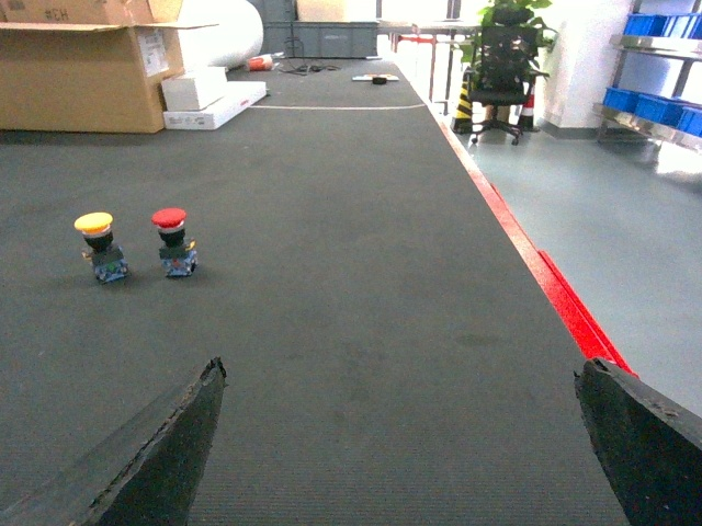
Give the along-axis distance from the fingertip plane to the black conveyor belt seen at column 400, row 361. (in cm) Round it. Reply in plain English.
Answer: The fingertips would come level with the black conveyor belt seen at column 400, row 361 after a forward move of 24 centimeters.
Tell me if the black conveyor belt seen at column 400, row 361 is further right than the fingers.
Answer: yes
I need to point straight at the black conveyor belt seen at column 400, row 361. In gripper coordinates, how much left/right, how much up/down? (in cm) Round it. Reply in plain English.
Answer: The in-plane displacement from the gripper axis to the black conveyor belt seen at column 400, row 361 amounts to 3 centimeters to the right and 21 centimeters down.
